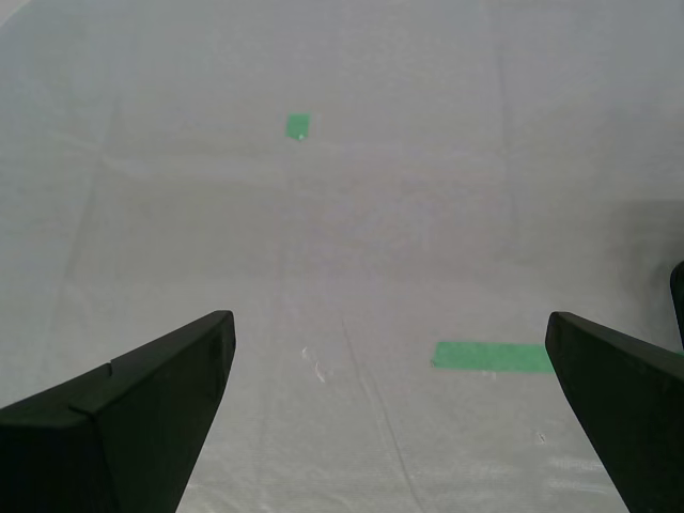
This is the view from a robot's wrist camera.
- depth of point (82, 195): 34 centimetres
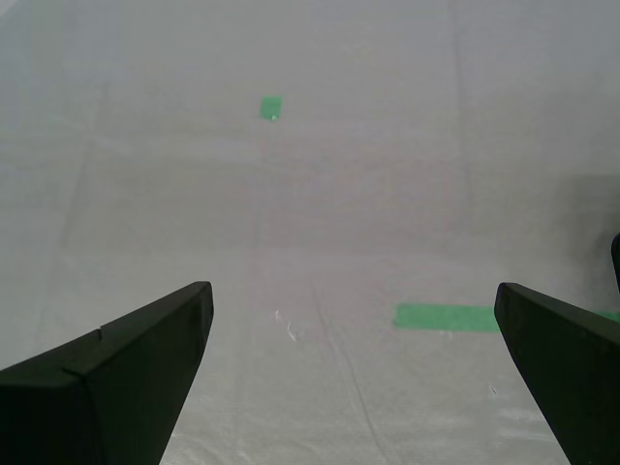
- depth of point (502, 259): 29 centimetres
